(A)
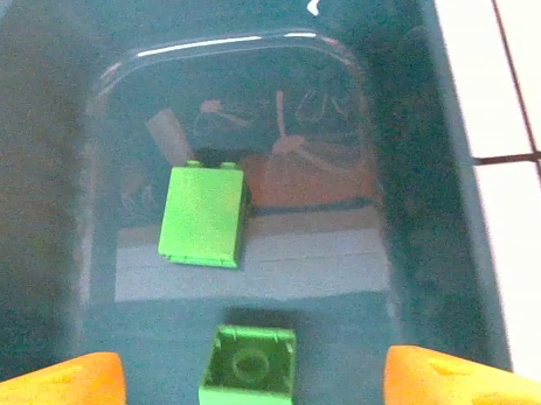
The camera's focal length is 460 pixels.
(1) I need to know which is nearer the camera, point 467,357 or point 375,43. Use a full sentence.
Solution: Comparing point 467,357 with point 375,43, the nearer to the camera is point 467,357.
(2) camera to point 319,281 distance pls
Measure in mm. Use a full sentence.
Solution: The estimated depth of point 319,281 from the camera is 195 millimeters.
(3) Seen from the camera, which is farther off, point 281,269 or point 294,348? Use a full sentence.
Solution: Out of point 281,269 and point 294,348, the one further from the camera is point 281,269.
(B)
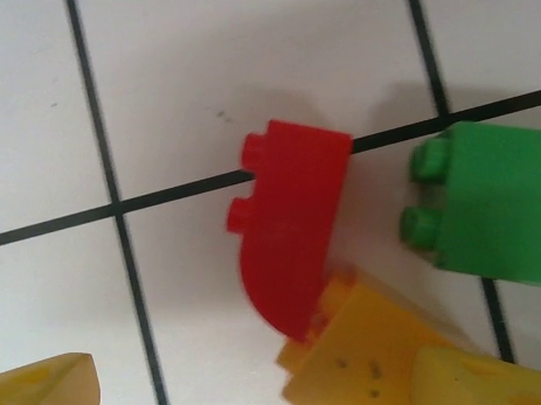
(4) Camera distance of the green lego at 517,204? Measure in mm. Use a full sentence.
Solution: The estimated depth of the green lego at 517,204 from the camera is 96 millimeters.
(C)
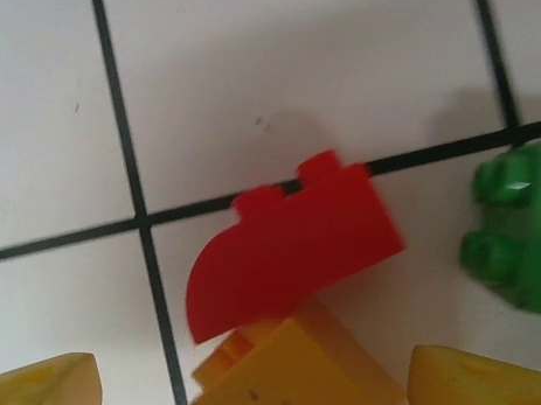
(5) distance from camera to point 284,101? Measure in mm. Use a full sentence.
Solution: From the lens, point 284,101 is about 124 millimeters away.
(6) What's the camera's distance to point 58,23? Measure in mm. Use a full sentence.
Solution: The camera sees point 58,23 at a depth of 136 millimeters.
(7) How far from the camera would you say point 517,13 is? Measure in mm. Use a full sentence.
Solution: The camera is separated from point 517,13 by 114 millimeters.
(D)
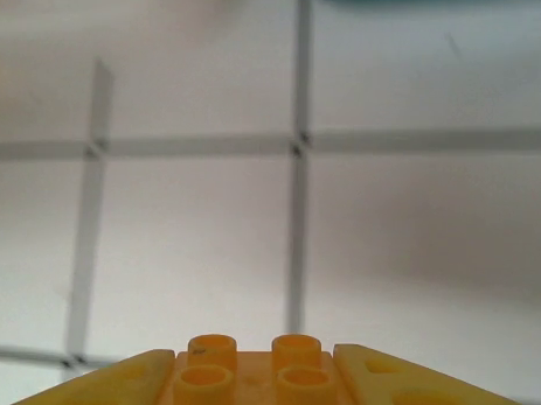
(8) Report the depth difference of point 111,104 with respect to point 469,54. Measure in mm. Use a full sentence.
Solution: In this image, point 111,104 is behind point 469,54 by roughly 29 millimeters.
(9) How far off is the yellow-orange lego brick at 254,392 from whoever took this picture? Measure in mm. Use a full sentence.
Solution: The distance from the camera to the yellow-orange lego brick at 254,392 comes out to 73 millimeters.
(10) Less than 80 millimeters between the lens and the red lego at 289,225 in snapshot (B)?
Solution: No
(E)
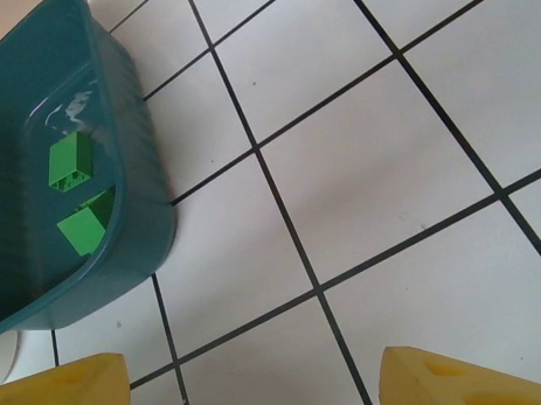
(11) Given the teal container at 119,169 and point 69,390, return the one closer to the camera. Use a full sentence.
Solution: Checking the teal container at 119,169 against point 69,390, the one with less depth is point 69,390.
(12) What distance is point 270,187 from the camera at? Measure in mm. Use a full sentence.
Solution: Measured from the camera, point 270,187 is 280 millimeters away.
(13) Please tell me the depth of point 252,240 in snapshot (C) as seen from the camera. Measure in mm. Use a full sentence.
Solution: The z-distance from the camera to point 252,240 in snapshot (C) is 96 millimeters.
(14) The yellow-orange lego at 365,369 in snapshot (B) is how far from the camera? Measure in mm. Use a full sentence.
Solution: As far as I can tell, the yellow-orange lego at 365,369 in snapshot (B) is 99 millimeters from the camera.
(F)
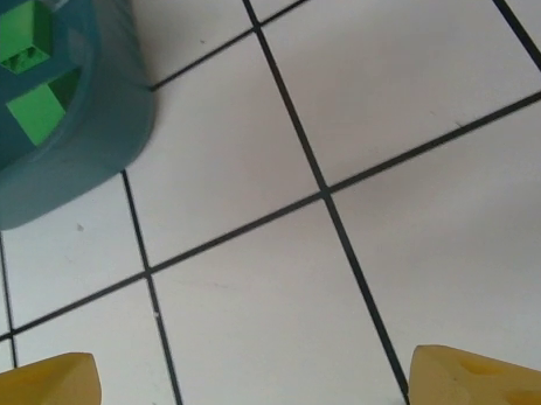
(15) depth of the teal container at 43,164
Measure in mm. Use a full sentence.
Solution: The camera sees the teal container at 43,164 at a depth of 197 millimeters.
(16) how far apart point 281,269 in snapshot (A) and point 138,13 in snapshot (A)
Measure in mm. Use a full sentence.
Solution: distance from point 281,269 in snapshot (A) to point 138,13 in snapshot (A) is roughly 133 millimeters
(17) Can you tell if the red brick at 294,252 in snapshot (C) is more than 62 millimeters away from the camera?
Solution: Yes
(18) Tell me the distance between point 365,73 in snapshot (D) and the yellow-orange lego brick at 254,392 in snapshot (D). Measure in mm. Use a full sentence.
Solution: The 3D distance between point 365,73 in snapshot (D) and the yellow-orange lego brick at 254,392 in snapshot (D) comes to 159 millimeters.
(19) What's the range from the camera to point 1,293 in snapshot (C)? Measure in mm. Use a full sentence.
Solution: From the lens, point 1,293 in snapshot (C) is about 140 millimeters away.
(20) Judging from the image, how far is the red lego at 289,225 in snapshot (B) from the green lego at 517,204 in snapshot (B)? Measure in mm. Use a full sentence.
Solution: The distance of the red lego at 289,225 in snapshot (B) from the green lego at 517,204 in snapshot (B) is about 47 millimeters.
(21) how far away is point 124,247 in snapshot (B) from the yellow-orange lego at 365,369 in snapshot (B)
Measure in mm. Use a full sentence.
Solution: Between the yellow-orange lego at 365,369 in snapshot (B) and point 124,247 in snapshot (B), the distance is 81 millimeters.
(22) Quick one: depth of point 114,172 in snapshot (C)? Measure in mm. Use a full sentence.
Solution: The scene depth at point 114,172 in snapshot (C) is 133 millimeters.
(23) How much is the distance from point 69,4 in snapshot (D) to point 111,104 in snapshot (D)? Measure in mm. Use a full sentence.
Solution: Point 69,4 in snapshot (D) and point 111,104 in snapshot (D) are 64 millimeters apart.
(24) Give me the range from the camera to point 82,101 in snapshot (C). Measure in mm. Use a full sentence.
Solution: The z-distance from the camera to point 82,101 in snapshot (C) is 134 millimeters.
